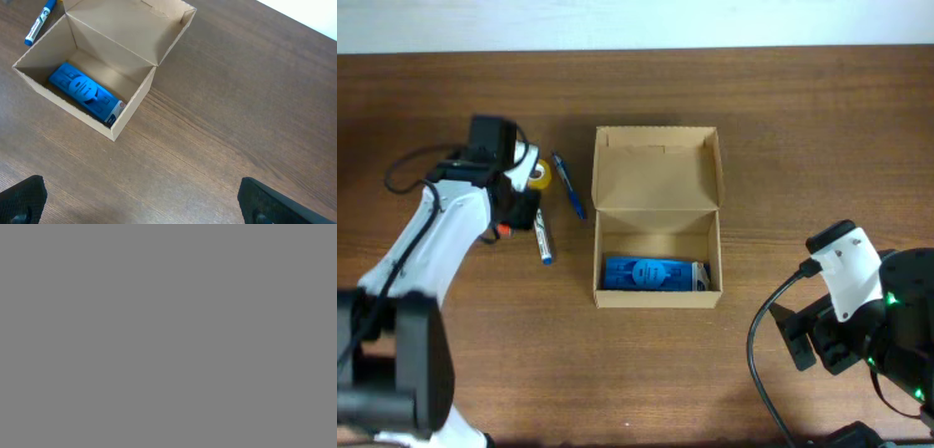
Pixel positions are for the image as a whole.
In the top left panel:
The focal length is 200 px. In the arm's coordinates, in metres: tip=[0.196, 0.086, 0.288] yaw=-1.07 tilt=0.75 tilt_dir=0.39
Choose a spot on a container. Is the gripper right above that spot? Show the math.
Container: at (133, 102)
Going straight down, the gripper lands at: (126, 179)
Error right in the image ≈ 0.005 m
Error up in the image ≈ 0.125 m
Image right, in the arm's axes = (cos(yaw), sin(yaw)) = (cos(-1.07), sin(-1.07)) = (0.480, -0.877)
Image up, in the arm's axes = (-sin(yaw), cos(yaw)) = (0.877, 0.480)
Move = error right × image right + error up × image up = 0.005 × (0.480, -0.877) + 0.125 × (0.877, 0.480) = (0.112, 0.056) m
New position = tip + move = (0.196, 0.086) + (0.112, 0.056) = (0.308, 0.142) m
Distance to move = √(0.112² + 0.056²) = 0.125 m
Lined up (within 0.02 m)? 0.125 ≥ 0.02, so no
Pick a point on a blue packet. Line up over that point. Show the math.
Blue packet: at (83, 92)
Going straight down, the gripper lands at: (126, 179)
Error right in the image ≈ -0.090 m
Error up in the image ≈ 0.160 m
Image right, in the arm's axes = (cos(yaw), sin(yaw)) = (cos(-1.07), sin(-1.07)) = (0.480, -0.877)
Image up, in the arm's axes = (-sin(yaw), cos(yaw)) = (0.877, 0.480)
Move = error right × image right + error up × image up = -0.090 × (0.480, -0.877) + 0.160 × (0.877, 0.480) = (0.097, 0.156) m
New position = tip + move = (0.196, 0.086) + (0.097, 0.156) = (0.293, 0.242) m
Distance to move = √(0.097² + 0.156²) = 0.184 m
Lined up already (within 0.02 m)? 0.184 ≥ 0.02, so no
